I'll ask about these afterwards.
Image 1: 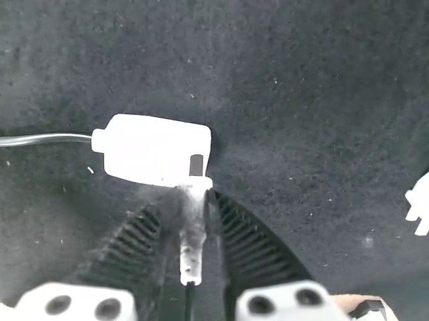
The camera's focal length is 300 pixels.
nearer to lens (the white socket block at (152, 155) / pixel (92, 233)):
white socket block at (152, 155)
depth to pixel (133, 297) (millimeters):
74
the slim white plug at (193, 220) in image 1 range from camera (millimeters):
122
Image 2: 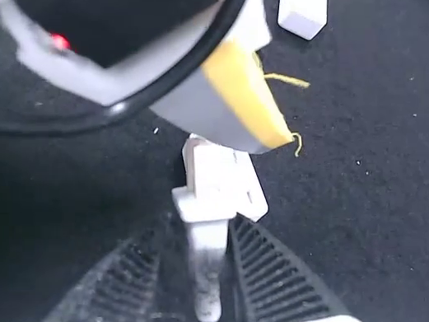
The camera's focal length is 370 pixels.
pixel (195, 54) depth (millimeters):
67
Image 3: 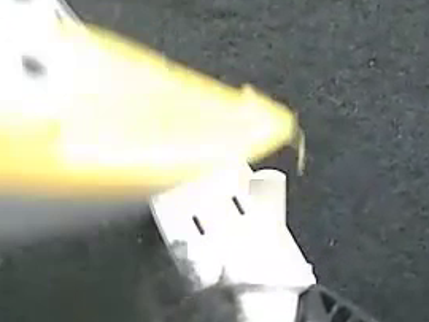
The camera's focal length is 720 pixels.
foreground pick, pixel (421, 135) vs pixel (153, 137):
pixel (153, 137)
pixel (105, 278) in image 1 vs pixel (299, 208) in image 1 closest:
pixel (105, 278) in image 1
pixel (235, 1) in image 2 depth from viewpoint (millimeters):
63
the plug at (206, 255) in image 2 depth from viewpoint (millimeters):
110
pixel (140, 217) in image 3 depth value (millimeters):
208
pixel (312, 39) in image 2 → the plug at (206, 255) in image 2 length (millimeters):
212
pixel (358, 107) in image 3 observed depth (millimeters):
223
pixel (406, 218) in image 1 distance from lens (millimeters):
184
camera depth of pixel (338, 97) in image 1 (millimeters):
143
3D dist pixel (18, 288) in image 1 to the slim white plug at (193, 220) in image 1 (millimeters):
185
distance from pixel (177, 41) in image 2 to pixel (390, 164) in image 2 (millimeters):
230
